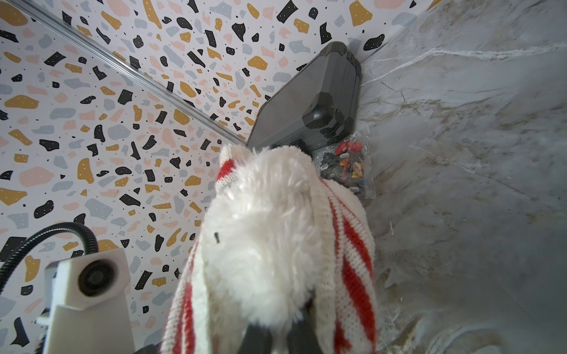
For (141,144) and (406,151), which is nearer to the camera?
(406,151)

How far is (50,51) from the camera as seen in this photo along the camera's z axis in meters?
0.64

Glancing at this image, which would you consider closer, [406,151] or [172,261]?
[406,151]

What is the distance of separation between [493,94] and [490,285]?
20.2 centimetres

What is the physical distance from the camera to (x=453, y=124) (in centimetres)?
25.5

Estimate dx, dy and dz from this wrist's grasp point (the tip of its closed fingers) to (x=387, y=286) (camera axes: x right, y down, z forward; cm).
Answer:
(12.9, 7.4, 14.2)

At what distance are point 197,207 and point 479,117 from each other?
2.629 feet

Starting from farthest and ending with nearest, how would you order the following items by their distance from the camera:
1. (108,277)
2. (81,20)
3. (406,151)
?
(81,20) → (406,151) → (108,277)

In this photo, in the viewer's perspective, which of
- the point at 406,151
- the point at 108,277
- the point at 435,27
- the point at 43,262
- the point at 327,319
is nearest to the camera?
the point at 327,319

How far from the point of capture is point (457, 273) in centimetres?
19.3

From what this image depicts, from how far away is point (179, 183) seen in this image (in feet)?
2.51

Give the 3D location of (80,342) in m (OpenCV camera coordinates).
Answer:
(-0.123, 0.098, 0.124)

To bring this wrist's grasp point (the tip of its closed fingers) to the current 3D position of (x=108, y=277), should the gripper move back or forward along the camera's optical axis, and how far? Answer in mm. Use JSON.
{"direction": "forward", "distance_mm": 49}

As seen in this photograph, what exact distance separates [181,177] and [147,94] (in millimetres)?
327

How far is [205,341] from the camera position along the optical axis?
0.07 m

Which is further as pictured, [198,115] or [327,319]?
[198,115]

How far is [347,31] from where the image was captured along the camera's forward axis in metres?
0.48

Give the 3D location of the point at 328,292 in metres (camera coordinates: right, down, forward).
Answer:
(0.019, 0.042, 0.076)

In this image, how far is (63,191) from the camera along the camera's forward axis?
585 millimetres

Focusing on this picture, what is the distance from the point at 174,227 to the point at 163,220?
0.148ft

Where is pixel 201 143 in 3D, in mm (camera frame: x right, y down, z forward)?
(-332, -126, 852)

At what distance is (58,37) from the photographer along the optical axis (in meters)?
0.66

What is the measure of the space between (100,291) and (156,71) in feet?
2.64

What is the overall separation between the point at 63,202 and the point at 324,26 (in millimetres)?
854

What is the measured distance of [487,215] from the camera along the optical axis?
0.637 ft

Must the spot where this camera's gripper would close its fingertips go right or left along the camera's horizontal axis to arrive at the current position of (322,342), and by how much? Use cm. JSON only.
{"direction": "right", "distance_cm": 1.7}

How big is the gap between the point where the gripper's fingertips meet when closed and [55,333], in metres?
0.14
